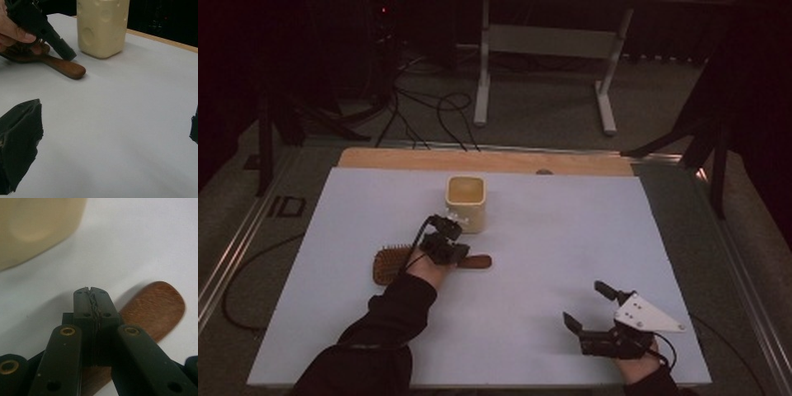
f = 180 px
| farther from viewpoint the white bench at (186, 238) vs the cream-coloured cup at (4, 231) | white bench |
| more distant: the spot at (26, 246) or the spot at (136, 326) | spot at (26, 246) |
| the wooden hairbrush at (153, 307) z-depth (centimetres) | 9.8 |
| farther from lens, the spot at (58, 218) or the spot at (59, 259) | spot at (59, 259) |
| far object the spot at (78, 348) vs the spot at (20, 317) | spot at (20, 317) |
